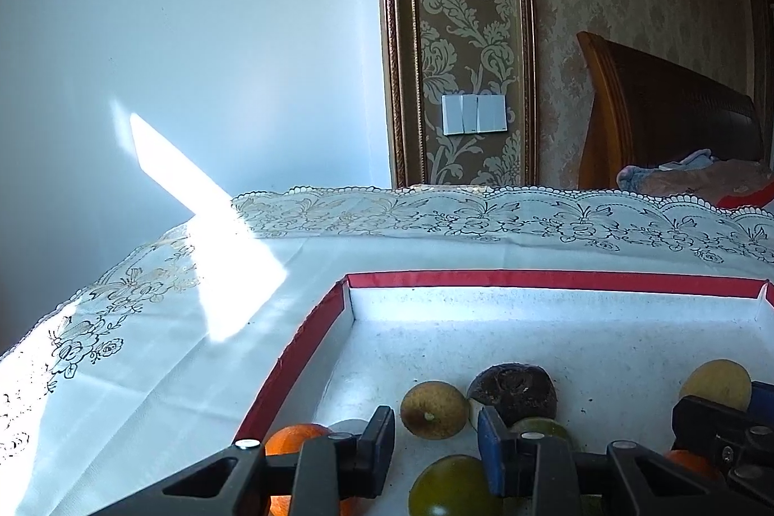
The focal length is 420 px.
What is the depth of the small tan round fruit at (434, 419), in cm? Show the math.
True size ~ 2.7 cm
Opposite edges: (434, 381), (434, 440)
Size in the image = 440 - 381 = 59 px
Depth = focal length * true size / size in the image = 420 * 2.7 / 59 = 19.2 cm
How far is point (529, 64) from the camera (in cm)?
87.3
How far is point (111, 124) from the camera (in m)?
0.54
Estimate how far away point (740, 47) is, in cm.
157.4
